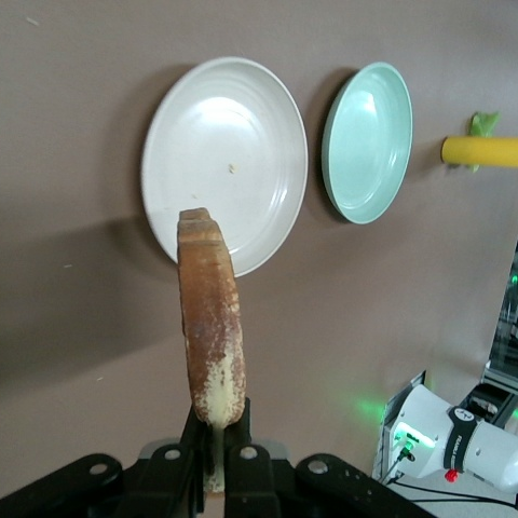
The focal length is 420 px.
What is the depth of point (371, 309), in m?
0.716
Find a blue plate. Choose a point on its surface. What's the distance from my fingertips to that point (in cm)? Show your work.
Where the fingertips would meet: pixel (220, 421), depth ≈ 16.4 cm
Blue plate: pixel (368, 130), depth ≈ 56.0 cm
Forward = object depth - fingertip depth = 56.0 - 16.4 = 39.6 cm
Right of the fingertips ≈ 17.4 cm
Down from the fingertips ≈ -24.2 cm
Distance = sqrt(forward^2 + right^2 + down^2) = sqrt(39.6^2 + 17.4^2 + (-24.2)^2) = 49.6 cm
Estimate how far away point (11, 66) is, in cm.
26.7
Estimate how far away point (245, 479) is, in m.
0.103
